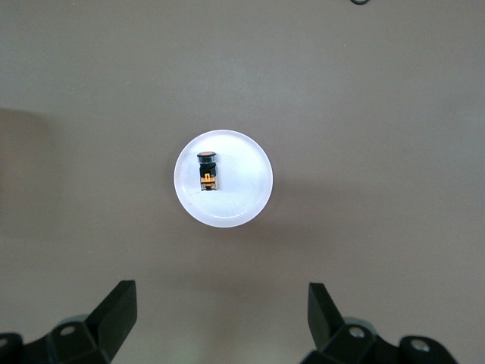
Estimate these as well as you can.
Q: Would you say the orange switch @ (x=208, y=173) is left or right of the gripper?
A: left
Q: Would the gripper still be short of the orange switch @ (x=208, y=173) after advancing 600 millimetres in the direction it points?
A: no
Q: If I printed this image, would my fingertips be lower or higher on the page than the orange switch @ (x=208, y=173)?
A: lower
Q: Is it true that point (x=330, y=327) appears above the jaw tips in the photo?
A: no
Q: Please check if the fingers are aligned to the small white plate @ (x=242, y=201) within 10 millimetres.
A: no
